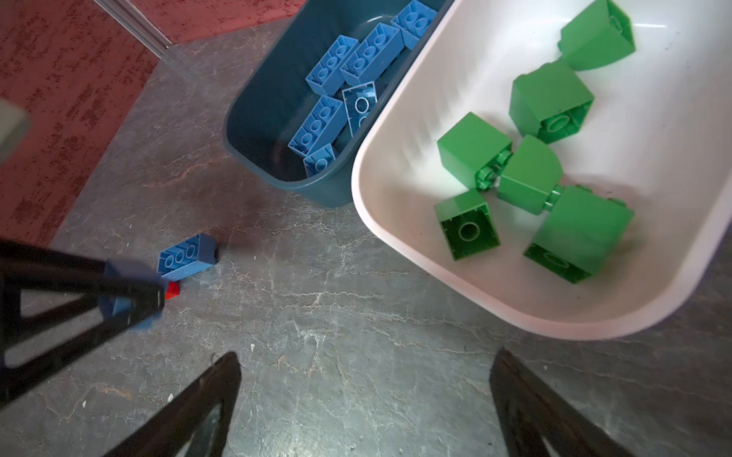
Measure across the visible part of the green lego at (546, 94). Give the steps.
Actual size ≈ 4.9 cm
Edge pixels: (535, 70), (566, 136)
Size in pixels = √((566 − 535)² + (136 − 70)²) = 73 px
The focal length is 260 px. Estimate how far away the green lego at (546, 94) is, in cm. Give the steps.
Depth = focal length × actual size ÷ size in pixels = 260 × 4.9 ÷ 73 = 17.5 cm
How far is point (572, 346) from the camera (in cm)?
15.0
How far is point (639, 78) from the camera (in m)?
0.181
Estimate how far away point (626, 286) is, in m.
0.120
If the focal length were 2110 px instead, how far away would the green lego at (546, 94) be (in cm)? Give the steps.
Depth = focal length × actual size ÷ size in pixels = 2110 × 4.9 ÷ 73 = 141.6 cm
